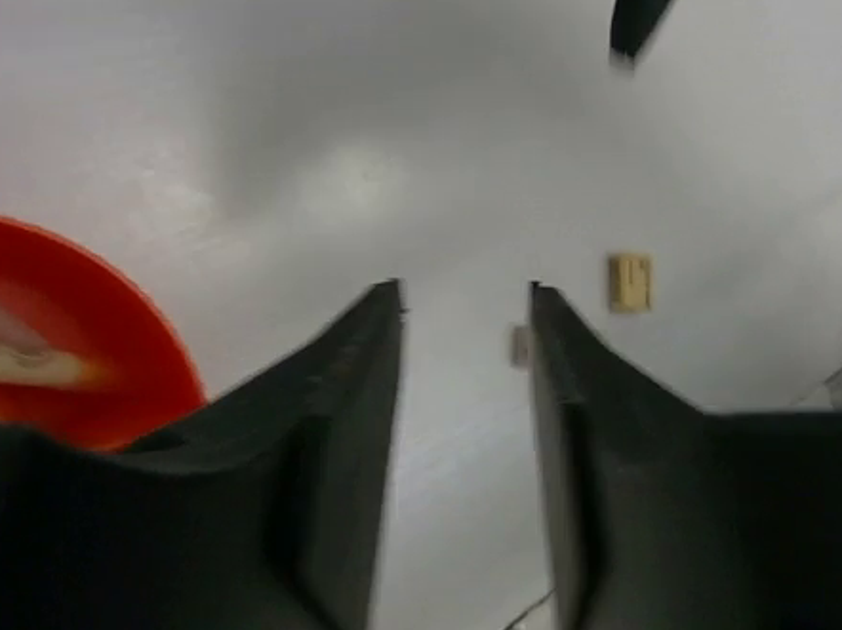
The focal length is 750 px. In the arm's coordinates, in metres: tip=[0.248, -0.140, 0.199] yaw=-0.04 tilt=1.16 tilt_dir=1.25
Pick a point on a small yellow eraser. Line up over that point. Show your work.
Small yellow eraser: pixel (627, 269)
Going straight down, the gripper lands at: (230, 335)
Offset right in the picture ≈ 0.215 m
Offset up in the picture ≈ 0.041 m
Picture right, in the arm's axes = (cos(yaw), sin(yaw)) = (cos(-0.04), sin(-0.04)) = (0.999, -0.040)
Picture up, in the arm's axes = (-sin(yaw), cos(yaw)) = (0.040, 0.999)
Move = offset right × picture right + offset up × picture up = 0.215 × (0.999, -0.040) + 0.041 × (0.040, 0.999) = (0.216, 0.032) m
Goal = tip + move = (0.248, -0.140) + (0.216, 0.032) = (0.464, -0.108) m
Distance to move = √(0.216² + 0.032²) = 0.218 m
Already lined up (within 0.02 m)? 0.218 ≥ 0.02, so no
